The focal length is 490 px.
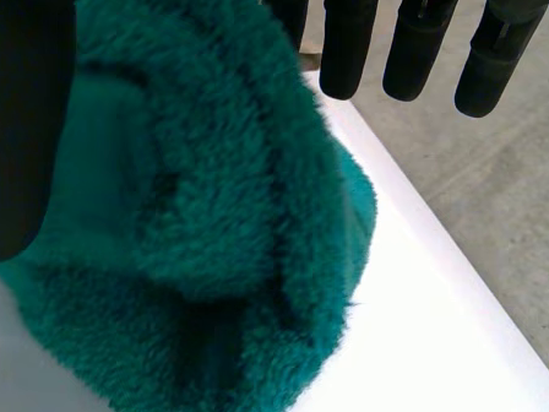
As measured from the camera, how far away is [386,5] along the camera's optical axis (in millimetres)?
728

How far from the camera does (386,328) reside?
10.92 inches

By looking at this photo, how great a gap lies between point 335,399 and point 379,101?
0.584 metres

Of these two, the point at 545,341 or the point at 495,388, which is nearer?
the point at 495,388

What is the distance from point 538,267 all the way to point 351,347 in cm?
42.5

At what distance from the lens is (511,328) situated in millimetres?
531

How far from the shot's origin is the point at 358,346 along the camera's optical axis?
24.0cm

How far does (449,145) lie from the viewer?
0.646 metres

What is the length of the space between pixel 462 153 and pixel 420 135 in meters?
0.064

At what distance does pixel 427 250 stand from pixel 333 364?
0.945 feet

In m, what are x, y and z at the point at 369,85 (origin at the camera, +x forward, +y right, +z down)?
(0.731, 0.142, -0.180)

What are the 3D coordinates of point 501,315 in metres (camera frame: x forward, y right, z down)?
(0.536, 0.254, 0.123)

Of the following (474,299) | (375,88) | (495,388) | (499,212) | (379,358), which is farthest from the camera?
(375,88)

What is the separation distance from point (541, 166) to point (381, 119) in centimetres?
22.4

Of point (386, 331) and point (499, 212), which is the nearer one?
point (386, 331)

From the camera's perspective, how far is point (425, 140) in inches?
26.25

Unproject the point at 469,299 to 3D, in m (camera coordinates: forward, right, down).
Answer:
(0.472, 0.192, 0.092)

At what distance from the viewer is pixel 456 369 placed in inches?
12.40

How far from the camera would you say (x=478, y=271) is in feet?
1.963

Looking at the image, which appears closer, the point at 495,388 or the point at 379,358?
the point at 379,358

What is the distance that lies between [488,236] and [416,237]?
18.1 cm

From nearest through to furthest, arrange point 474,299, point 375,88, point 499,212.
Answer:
point 474,299
point 499,212
point 375,88

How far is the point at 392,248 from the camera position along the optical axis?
15.26 inches
